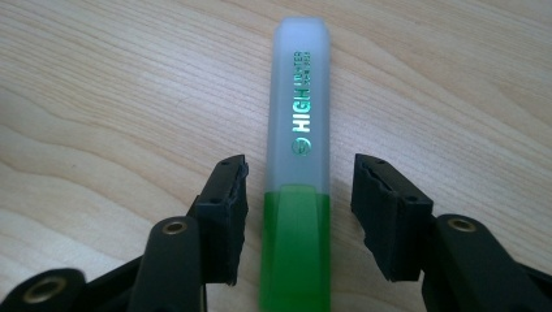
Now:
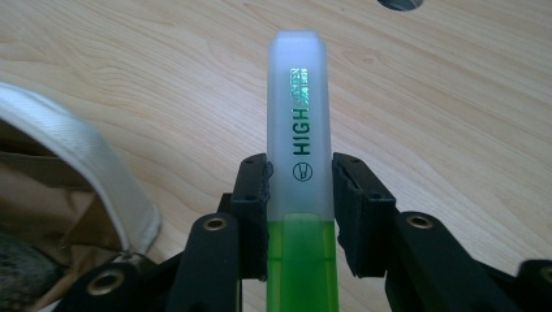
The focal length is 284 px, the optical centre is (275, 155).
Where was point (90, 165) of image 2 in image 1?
out of view
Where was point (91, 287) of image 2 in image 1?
on the gripper
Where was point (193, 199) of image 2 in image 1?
[21, 153]
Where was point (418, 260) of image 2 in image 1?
on the gripper
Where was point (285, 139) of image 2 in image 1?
moved
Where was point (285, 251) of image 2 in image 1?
moved
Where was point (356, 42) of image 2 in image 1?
out of view
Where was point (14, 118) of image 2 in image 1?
out of view
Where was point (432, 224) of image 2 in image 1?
on the gripper
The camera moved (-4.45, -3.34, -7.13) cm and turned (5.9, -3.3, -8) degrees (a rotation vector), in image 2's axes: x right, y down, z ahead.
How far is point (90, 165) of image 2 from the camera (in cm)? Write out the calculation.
Same point in image 1: out of view, so can't triangulate
Depth ≈ 12.1 cm
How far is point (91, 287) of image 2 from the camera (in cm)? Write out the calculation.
Same point in image 1: it moves with the camera, so can't triangulate
Depth ≈ 5.3 cm
